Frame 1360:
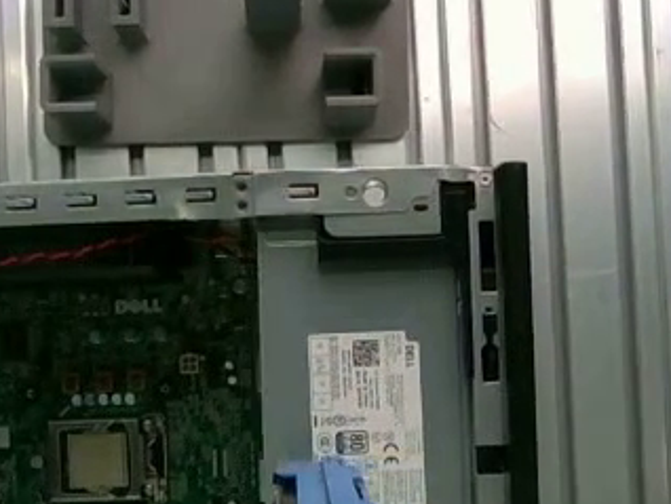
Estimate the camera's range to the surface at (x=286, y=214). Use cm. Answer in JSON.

{"value_cm": 30.8}

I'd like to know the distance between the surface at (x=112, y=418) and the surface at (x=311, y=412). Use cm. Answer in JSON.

{"value_cm": 17.2}

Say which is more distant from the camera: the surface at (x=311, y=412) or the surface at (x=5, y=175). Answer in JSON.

{"value": "surface at (x=5, y=175)"}

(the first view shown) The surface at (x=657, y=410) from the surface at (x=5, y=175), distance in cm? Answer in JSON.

{"value_cm": 39.5}

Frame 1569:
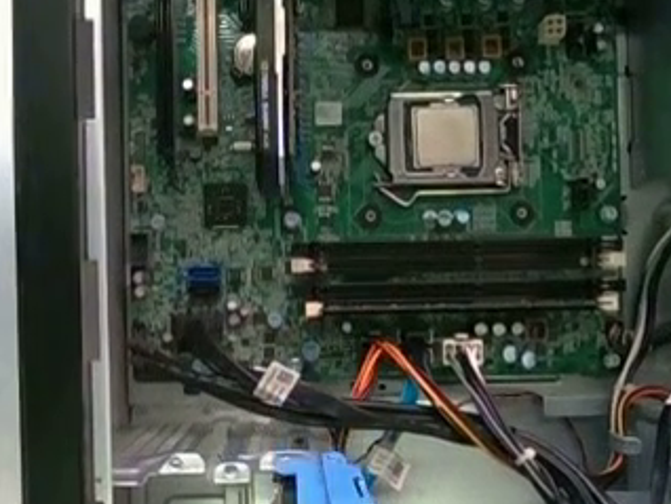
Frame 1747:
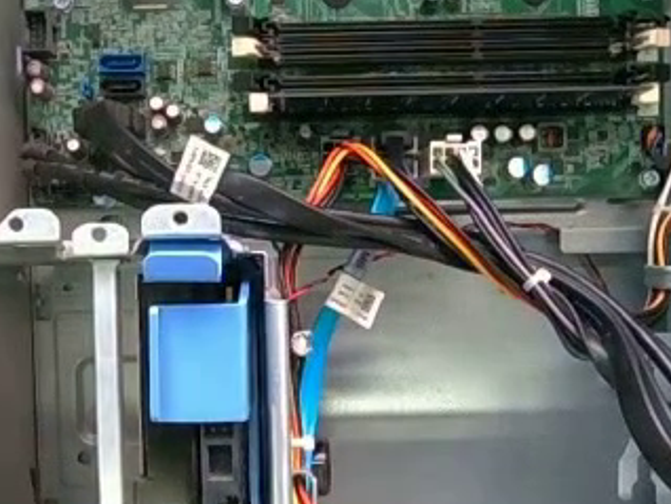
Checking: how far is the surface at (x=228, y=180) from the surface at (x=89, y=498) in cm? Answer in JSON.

{"value_cm": 15.7}

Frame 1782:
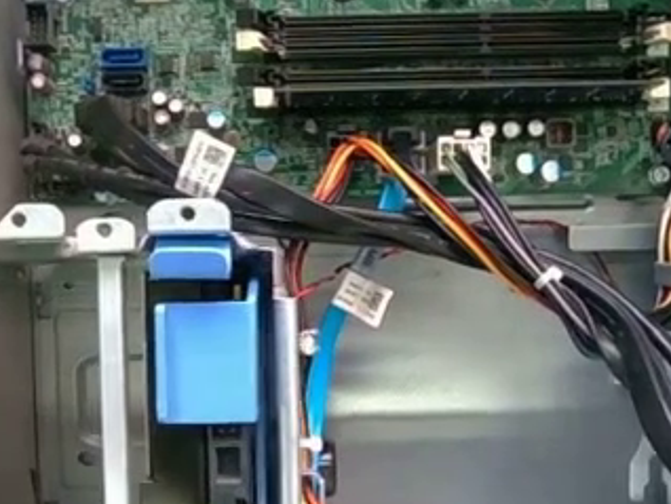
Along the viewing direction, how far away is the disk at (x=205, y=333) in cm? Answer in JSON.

{"value_cm": 17.5}

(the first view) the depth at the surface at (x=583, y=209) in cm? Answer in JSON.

{"value_cm": 48.7}

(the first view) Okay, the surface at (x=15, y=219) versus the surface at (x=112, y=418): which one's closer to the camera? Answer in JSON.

{"value": "surface at (x=15, y=219)"}

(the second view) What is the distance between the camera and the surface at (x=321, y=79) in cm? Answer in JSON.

{"value_cm": 41.9}

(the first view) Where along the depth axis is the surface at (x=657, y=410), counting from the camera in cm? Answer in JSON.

{"value_cm": 48.1}

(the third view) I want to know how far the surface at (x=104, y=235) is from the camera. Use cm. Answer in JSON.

{"value_cm": 18.1}

